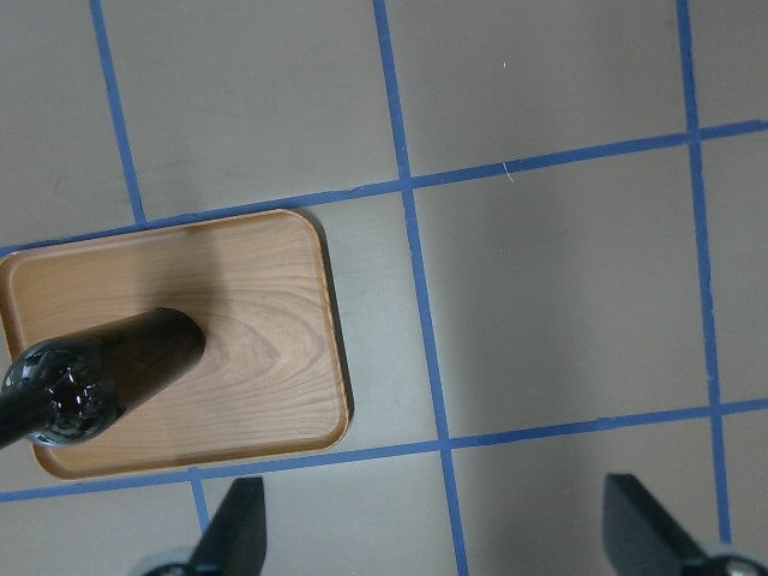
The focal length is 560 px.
How distant is the tray @ (264, 300) from the gripper fingertips, in inches? Roughly is fine. Just the number.
=> 15
Left/right offset of the bottle @ (96, 384) with respect to the end effector, in inches? Roughly is fine.
=> left 8
